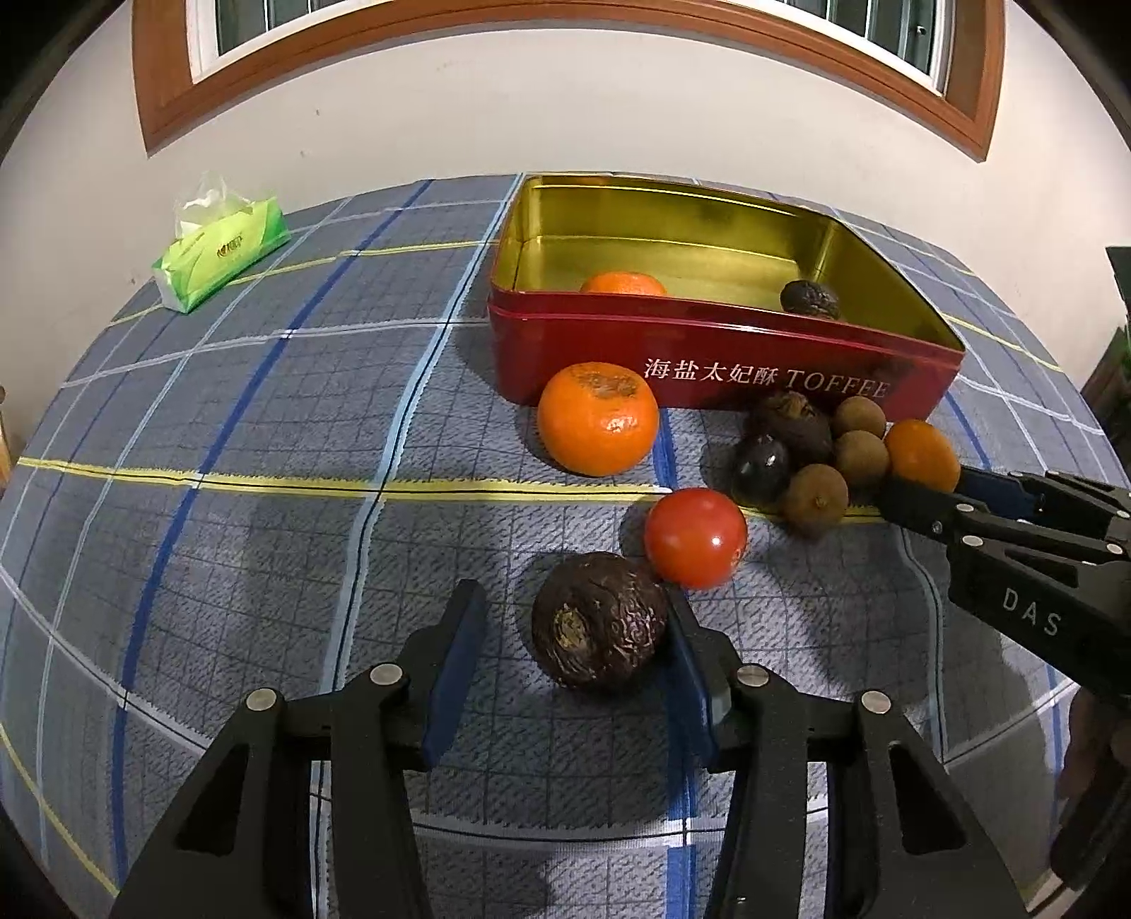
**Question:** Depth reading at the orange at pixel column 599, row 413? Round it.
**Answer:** ~14 centimetres.

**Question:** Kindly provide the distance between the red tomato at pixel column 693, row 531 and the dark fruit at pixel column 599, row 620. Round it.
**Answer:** ~4 centimetres.

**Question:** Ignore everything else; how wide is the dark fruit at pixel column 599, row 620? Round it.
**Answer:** ~3 centimetres.

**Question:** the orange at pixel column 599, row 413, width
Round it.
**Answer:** ~4 centimetres.

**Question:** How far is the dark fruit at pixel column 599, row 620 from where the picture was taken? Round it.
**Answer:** ~10 centimetres.

